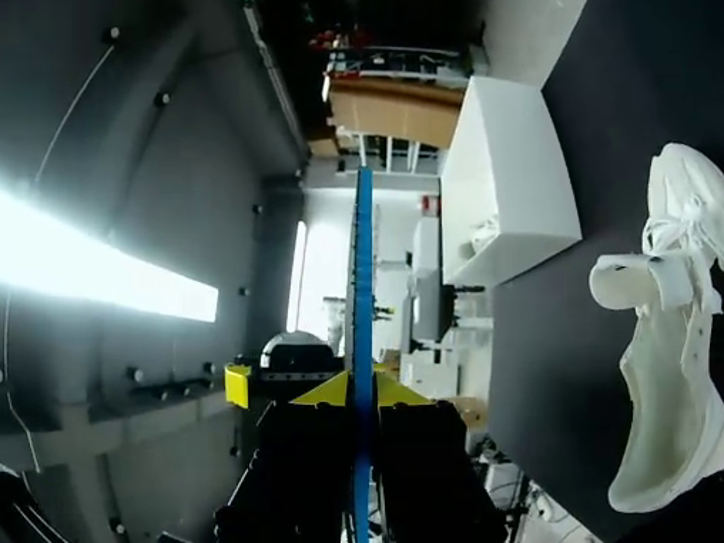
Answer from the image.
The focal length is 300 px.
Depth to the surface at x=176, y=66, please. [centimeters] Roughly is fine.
206 centimeters
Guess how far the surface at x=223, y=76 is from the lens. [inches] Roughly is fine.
107 inches
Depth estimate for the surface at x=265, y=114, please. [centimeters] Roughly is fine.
376 centimeters
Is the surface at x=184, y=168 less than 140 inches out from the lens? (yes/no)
yes
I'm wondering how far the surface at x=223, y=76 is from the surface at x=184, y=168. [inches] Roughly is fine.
48 inches
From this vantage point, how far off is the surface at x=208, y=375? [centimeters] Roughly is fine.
350 centimeters
